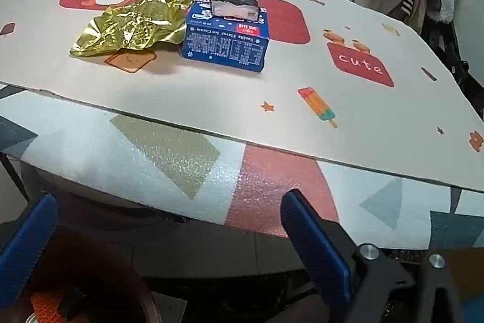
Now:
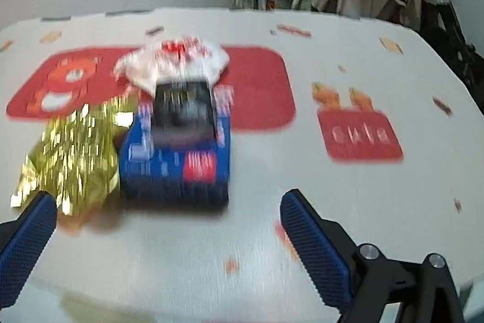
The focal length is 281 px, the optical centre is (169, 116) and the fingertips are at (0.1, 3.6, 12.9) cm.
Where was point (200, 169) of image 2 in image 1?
[248, 30]
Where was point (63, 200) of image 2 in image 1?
[128, 43]
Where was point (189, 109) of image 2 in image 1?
out of view
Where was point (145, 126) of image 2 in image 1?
[203, 7]
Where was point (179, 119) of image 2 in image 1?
[234, 0]
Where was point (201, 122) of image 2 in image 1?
[251, 6]
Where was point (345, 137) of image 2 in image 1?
[349, 61]
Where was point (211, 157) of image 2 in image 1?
[256, 27]
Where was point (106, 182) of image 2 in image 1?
[172, 31]
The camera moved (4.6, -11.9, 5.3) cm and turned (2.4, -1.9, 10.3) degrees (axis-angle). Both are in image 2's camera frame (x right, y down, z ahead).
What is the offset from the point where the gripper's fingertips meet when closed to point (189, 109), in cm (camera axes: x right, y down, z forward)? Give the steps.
Match in image 1: out of view, so can't triangulate
Depth ≈ 21.9 cm
Right of the camera = (x - centre x) * depth / focal length = (189 - 169) * 21.9 / 281 = 1.6 cm
Down from the camera = (y - centre y) * depth / focal length = (109 - 116) * 21.9 / 281 = -0.5 cm
Offset = (right, down, depth) - fingertips = (1.6, -0.5, 21.9) - (0.1, 3.6, 12.9) = (1.5, -4.1, 9.0) cm
Would the fingertips close on that exact spot? no
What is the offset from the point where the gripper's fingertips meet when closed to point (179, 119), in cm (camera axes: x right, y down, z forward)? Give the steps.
Match in image 1: (234, 0)
Lens distortion: too large to triangulate
Depth ≈ 21.3 cm
Right of the camera = (x - centre x) * depth / focal length = (179 - 169) * 21.3 / 281 = 0.8 cm
Down from the camera = (y - centre y) * depth / focal length = (119 - 116) * 21.3 / 281 = 0.2 cm
Offset = (right, down, depth) - fingertips = (0.8, 0.2, 21.3) - (0.1, 3.6, 12.9) = (0.7, -3.4, 8.4) cm
Would the fingertips close on that exact spot? no
